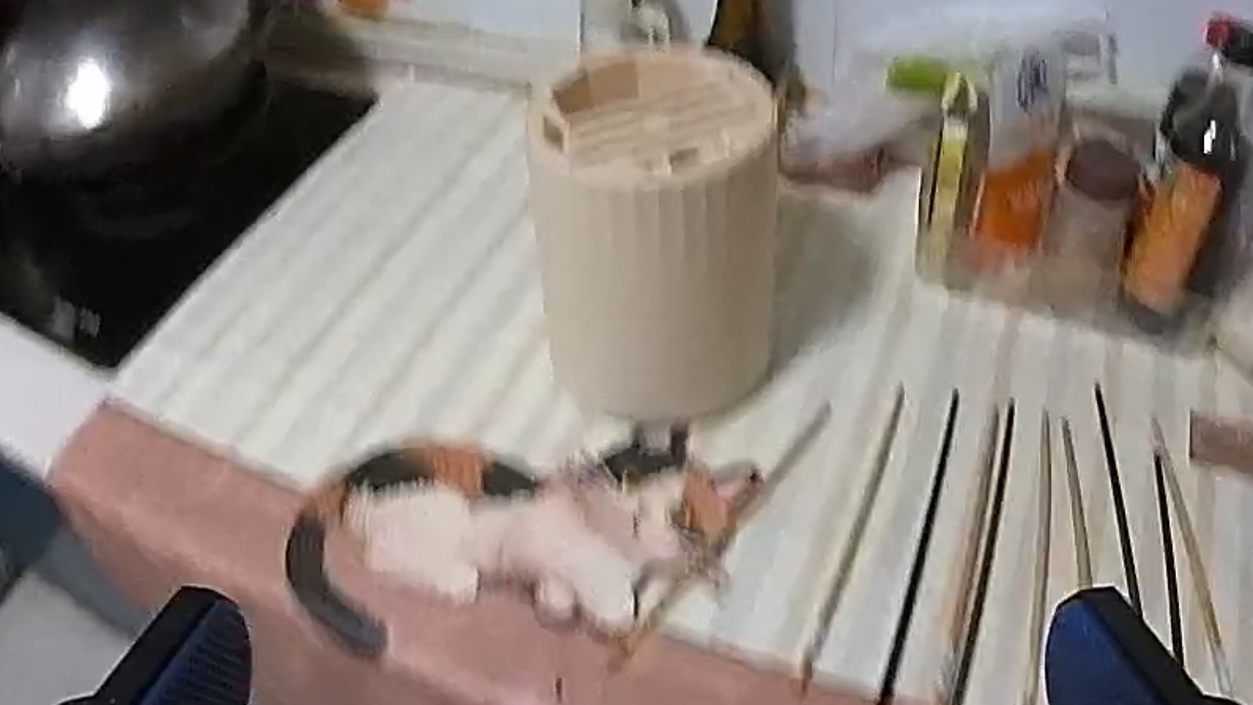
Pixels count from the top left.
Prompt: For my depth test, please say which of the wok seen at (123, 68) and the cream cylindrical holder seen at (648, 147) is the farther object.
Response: It would be the wok.

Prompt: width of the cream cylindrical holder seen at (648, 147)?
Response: Best guess: 13.8 centimeters.

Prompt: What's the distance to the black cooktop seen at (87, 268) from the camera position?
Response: It's roughly 77.0 centimeters from the lens.

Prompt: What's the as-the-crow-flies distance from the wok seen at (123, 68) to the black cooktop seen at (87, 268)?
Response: 18.5 centimeters

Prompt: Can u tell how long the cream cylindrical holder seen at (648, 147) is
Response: It measures roughly 23.2 centimeters.

